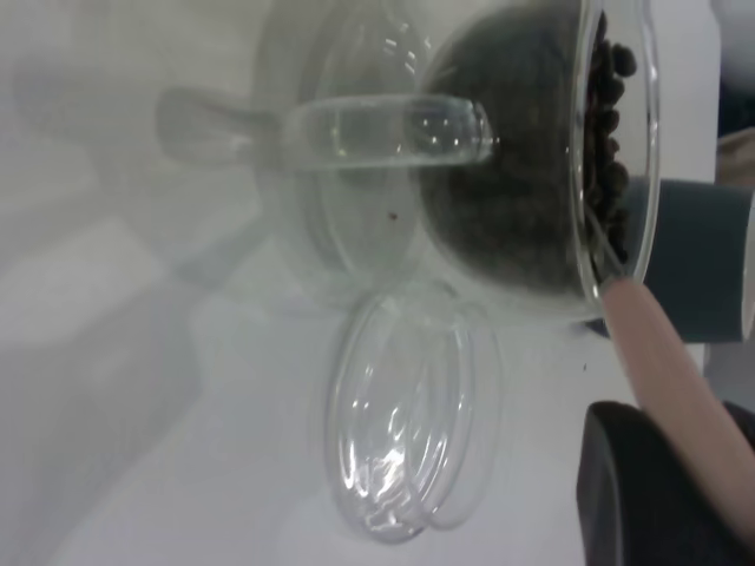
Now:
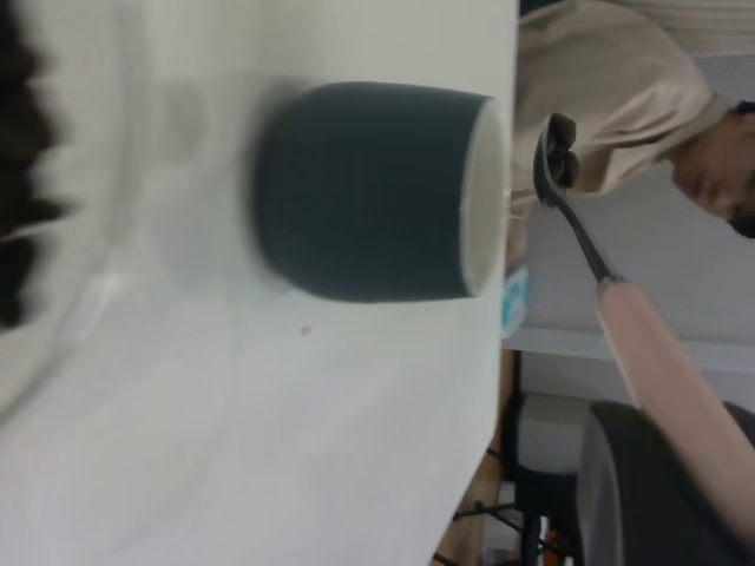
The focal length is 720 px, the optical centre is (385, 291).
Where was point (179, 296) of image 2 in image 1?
[525, 323]
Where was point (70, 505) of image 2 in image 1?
[471, 449]
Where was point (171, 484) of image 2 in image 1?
[511, 460]
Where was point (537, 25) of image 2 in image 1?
[725, 150]
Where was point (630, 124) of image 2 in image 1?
out of view
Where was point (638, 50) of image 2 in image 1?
out of view
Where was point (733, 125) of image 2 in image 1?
out of view
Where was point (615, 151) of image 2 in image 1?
out of view
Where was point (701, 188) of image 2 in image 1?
out of view
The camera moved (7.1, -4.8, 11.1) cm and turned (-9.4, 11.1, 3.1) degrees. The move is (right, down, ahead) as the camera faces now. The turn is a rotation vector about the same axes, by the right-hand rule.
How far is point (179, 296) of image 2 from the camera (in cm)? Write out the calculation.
Match in image 1: (525, 323)
Lens distortion: small
Without the rotation = (525, 323) rotated by (9.4, -11.1, -3.1) degrees = (382, 201)
Parallax in x = 382 − 179 = 203 px
Pixels from centre = 382 − 385 = -3 px
Depth = (focal length × move right − pixels from centre × move ahead) ÷ parallax = (720 × 7.1 − (-3) × 11.1) ÷ 203 = (5112 − (-33.3)) ÷ 203 = 5145.3 ÷ 203 = 25.3 cm
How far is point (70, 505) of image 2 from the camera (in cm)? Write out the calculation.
Match in image 1: (471, 449)
Lens distortion: small
Without the rotation = (471, 449) rotated by (9.4, -11.1, -3.1) degrees = (335, 327)
Parallax in x = 335 − 70 = 265 px
Pixels from centre = 335 − 385 = -50 px
Depth = (focal length × move right − pixels from centre × move ahead) ÷ parallax = (720 × 7.1 − (-50) × 11.1) ÷ 265 = (5112 − (-555)) ÷ 265 = 5667 ÷ 265 = 21.4 cm
